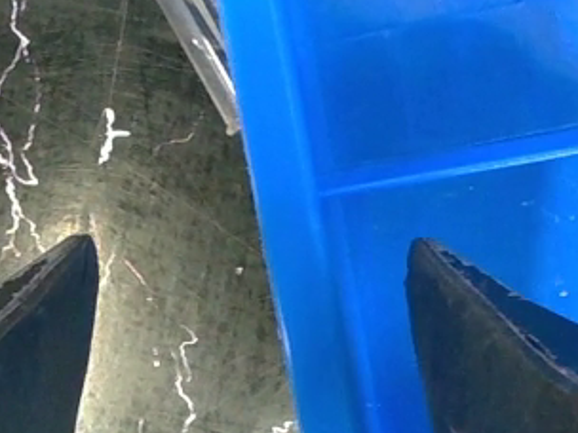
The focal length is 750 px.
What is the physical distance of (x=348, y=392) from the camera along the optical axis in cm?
13.1

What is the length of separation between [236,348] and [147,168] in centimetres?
5.9

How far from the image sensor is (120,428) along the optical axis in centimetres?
22.6

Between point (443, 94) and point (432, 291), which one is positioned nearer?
point (432, 291)

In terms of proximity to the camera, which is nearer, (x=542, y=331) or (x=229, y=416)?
(x=542, y=331)

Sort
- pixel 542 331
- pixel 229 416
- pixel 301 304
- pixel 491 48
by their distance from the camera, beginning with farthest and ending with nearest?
pixel 229 416 > pixel 491 48 > pixel 301 304 > pixel 542 331

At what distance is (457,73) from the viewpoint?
0.660 ft

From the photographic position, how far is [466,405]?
112 mm

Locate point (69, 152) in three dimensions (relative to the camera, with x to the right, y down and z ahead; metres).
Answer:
(-0.065, -0.019, 0.217)

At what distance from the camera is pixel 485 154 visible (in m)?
0.167

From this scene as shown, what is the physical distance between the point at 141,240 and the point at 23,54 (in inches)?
2.58

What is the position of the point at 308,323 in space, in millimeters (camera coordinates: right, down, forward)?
(3, 18, 129)

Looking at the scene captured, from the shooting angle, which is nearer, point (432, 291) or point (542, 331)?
point (542, 331)

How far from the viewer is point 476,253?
206 millimetres

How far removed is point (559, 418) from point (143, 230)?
15.7cm

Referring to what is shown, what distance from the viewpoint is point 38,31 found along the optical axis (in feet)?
0.699

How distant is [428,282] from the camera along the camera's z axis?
0.134m

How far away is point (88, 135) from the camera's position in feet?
0.708

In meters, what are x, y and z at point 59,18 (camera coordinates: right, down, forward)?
(-0.067, -0.058, 0.212)

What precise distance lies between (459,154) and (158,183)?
86 millimetres

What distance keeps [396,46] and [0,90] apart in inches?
4.59

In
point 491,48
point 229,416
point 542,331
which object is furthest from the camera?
point 229,416
